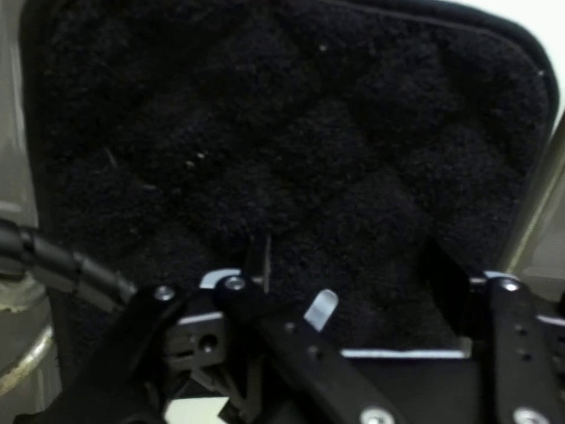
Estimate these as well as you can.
(1) Point to the quilted black potholder, then give the depth in centimetres.
Solution: [270, 147], 14.1 cm
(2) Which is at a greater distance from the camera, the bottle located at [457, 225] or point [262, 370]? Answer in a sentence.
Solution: I don't see any bottle in this image.
